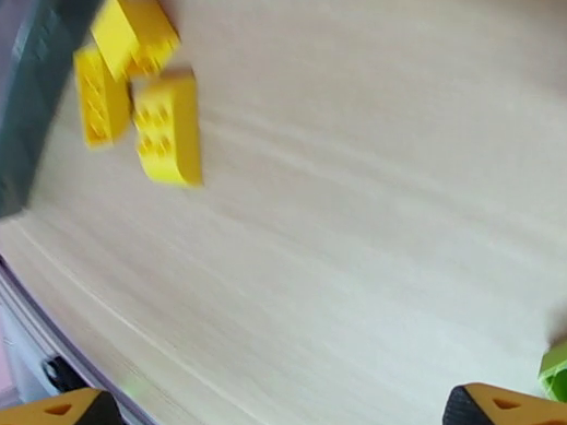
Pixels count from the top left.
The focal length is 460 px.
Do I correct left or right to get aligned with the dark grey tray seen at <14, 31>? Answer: left
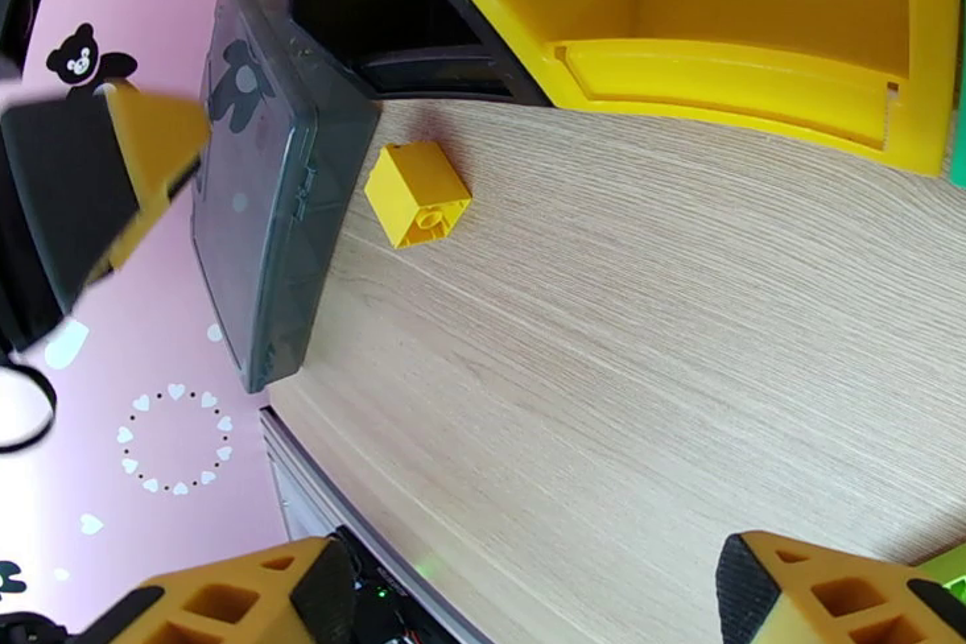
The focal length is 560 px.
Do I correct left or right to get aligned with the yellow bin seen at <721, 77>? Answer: right
